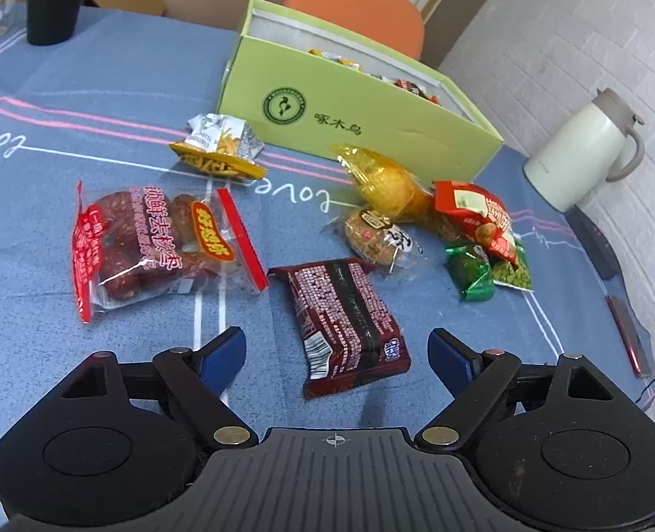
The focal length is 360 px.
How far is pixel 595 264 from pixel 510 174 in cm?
23.8

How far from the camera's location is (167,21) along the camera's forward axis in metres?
0.378

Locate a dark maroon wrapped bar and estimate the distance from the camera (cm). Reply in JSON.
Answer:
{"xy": [342, 318], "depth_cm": 19.0}

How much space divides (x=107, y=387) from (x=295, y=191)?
0.224m

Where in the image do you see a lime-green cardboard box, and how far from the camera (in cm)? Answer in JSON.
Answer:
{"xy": [357, 114], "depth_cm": 28.5}

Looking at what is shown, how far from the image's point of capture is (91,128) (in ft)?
0.708

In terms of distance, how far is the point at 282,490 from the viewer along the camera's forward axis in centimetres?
4.7

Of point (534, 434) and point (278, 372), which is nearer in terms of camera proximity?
point (534, 434)

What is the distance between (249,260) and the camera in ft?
0.658

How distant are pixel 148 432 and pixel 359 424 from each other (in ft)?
0.479

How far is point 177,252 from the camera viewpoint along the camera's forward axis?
16.6 centimetres

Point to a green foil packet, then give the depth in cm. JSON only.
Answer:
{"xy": [471, 273], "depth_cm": 27.8}

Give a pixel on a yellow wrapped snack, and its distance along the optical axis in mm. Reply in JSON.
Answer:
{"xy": [385, 180], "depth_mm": 253}

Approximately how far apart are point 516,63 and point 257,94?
900mm

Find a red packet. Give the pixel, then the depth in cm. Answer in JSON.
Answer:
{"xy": [475, 213], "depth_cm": 28.2}

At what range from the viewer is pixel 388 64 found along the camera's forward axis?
397 mm

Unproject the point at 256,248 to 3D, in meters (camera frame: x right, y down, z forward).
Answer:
(-0.046, -0.011, 0.224)

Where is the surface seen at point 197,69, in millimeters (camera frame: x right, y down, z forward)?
(-145, -215, 328)

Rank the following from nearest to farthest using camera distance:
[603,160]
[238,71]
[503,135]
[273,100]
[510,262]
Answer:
[238,71] → [273,100] → [510,262] → [603,160] → [503,135]

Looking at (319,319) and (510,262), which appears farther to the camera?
(510,262)

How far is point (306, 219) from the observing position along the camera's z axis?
10.31 inches

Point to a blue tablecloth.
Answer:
[48, 109]

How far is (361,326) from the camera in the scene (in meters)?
0.193
